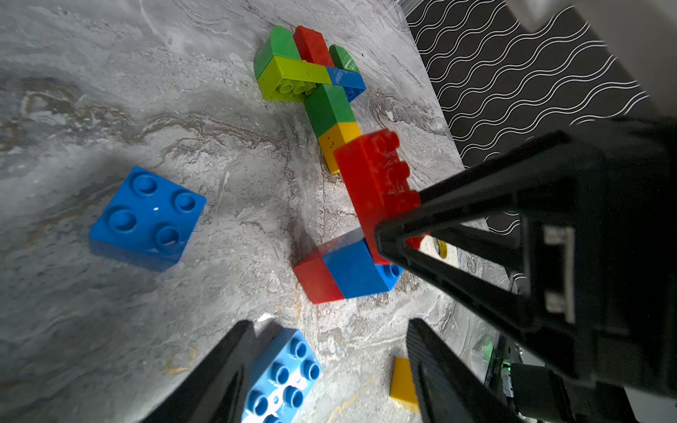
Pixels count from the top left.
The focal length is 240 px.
So is the blue square brick at pixel <146, 216> left of the fingers, or right of them? Format: JSON
Answer: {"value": "left"}
Tool tip moves 0.3 inches along its heading. Still short of the light-blue oblong brick at pixel <282, 374> afterwards? Format: JSON
Answer: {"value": true}
What's the depth of the blue square brick at pixel <146, 216> in this frame? In inches, please. Format: JSON
Answer: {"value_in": 3.9}
sideways offset the light-blue oblong brick at pixel <282, 374> vs gripper
In inches, please. Format: JSON Positive means right.
Answer: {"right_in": -1.2}
